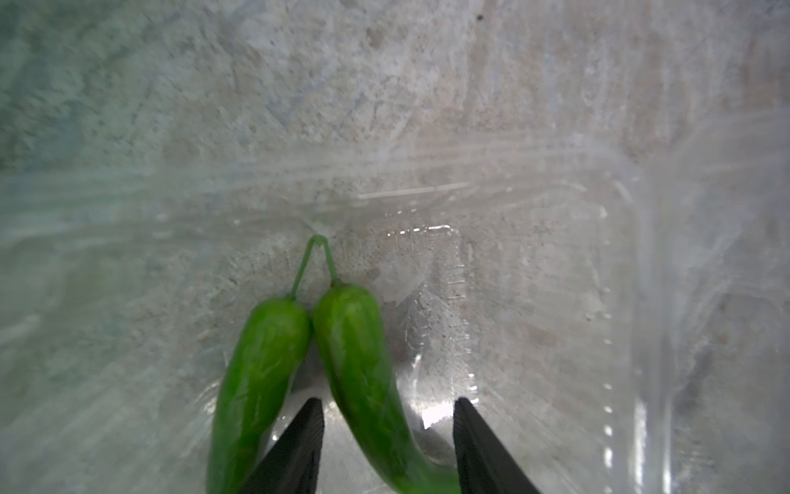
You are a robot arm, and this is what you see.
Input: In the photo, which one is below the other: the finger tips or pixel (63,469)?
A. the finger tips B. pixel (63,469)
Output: B
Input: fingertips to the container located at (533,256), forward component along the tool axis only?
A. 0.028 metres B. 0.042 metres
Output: B
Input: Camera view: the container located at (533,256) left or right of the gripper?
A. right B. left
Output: A
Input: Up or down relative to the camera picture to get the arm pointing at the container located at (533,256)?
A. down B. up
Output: B
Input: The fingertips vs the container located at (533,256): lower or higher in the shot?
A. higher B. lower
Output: B
